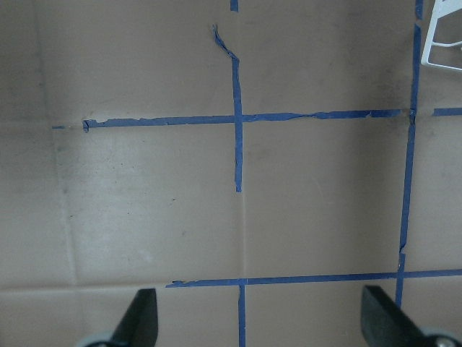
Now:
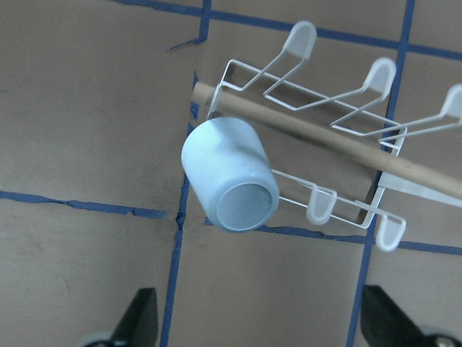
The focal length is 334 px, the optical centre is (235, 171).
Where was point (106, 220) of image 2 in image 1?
[348, 125]
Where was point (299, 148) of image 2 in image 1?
out of view
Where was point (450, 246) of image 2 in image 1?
out of view
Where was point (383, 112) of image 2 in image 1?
out of view
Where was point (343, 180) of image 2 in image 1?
out of view
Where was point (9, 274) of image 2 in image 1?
[270, 185]
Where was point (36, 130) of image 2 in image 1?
[282, 54]
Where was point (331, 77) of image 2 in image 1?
out of view
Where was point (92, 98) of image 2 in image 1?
[328, 15]
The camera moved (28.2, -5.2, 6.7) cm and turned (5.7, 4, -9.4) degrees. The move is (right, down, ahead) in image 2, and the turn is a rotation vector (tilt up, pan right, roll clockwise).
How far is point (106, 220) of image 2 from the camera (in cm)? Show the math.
Same point in image 1: (348, 125)
Lens distortion: small
Corrected for the turn = (348, 125) rotated by (-5.7, -4, 9.4) degrees = (325, 176)
Disparity in x = 325 − 106 = 219 px
Pixels from centre = 325 − 235 = 90 px
Depth = (focal length × move right − pixels from centre × move ahead) / disparity = (334 × 28.2 − 90 × 6.7) / 219 = (9418.8 − 603) / 219 = 8815.8 / 219 = 40.3 cm
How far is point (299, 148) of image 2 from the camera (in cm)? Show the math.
Same point in image 1: out of view, so can't triangulate
Depth ≈ 40.5 cm
